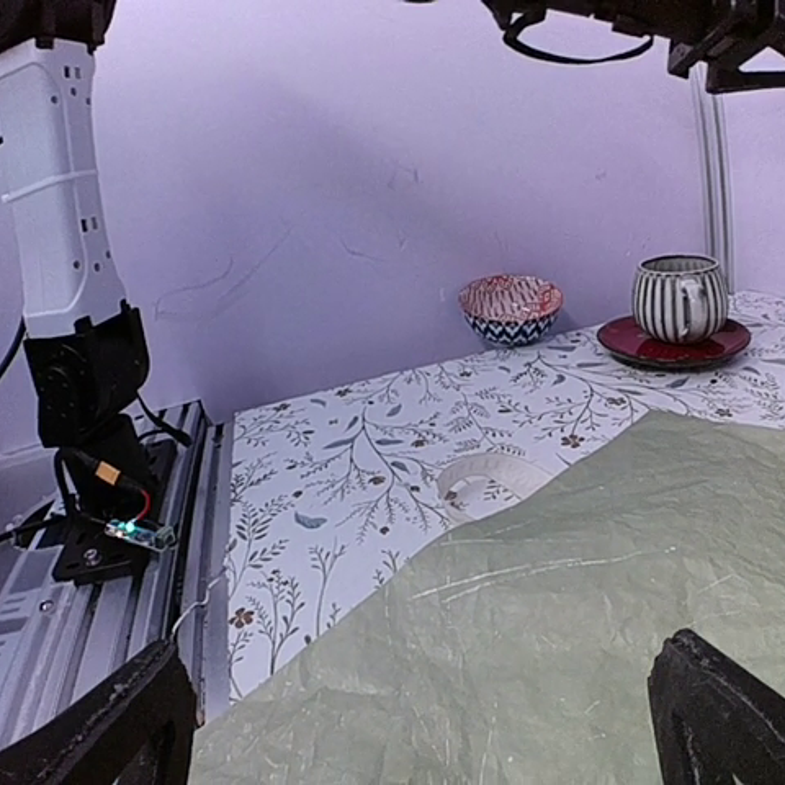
Is the 48 mm opening of the gripper too small for the small patterned bowl near [512, 309]? Reply YES or NO. YES
The small patterned bowl near [512, 309] stays where it is. Does the striped cup near [679, 290] need to be moved left or right to reach it? left
Going from the small patterned bowl near [512, 309] to the red saucer near [620, 336], what are the camera-frame left/right, up/down and forward/back distances? No need to be exact. right: 101 mm, down: 34 mm, back: 68 mm
